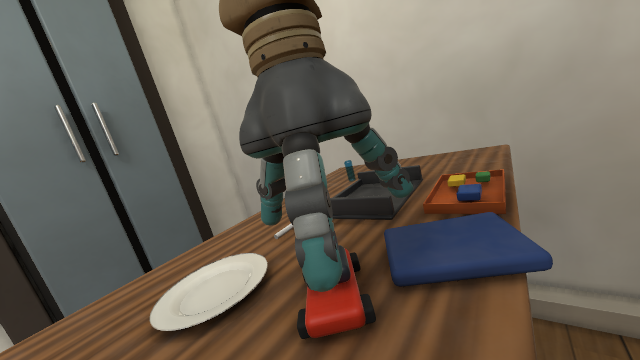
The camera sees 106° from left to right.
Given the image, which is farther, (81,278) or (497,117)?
(81,278)

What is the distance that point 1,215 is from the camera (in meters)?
1.049

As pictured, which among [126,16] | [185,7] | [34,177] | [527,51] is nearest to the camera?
[527,51]

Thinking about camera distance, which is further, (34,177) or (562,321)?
(34,177)

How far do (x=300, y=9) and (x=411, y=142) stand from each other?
3.363ft

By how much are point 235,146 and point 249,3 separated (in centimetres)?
180.3

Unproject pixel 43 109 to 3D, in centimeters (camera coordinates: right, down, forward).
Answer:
(-115.5, -29.4, 101.0)

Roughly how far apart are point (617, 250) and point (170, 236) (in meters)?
1.907

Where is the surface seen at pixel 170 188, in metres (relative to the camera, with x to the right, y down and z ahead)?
(-0.840, 0.048, 1.358)

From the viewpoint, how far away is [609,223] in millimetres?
808

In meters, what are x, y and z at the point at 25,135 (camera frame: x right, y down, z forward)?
(-1.177, -0.178, 0.966)

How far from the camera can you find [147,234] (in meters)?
1.256

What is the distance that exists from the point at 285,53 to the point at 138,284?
54.8 centimetres

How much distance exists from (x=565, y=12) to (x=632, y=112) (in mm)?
352

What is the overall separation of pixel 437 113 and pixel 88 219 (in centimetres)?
159.4

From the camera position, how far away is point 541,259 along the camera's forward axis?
0.242 meters

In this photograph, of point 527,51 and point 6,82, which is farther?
point 6,82

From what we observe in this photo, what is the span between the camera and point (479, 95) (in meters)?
0.898

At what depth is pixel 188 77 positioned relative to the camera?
176.7 cm

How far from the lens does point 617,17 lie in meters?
0.669

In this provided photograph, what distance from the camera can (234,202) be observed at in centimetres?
197.1

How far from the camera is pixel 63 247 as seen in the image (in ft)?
3.349

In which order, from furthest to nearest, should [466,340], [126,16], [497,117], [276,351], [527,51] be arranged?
1. [126,16]
2. [497,117]
3. [527,51]
4. [276,351]
5. [466,340]
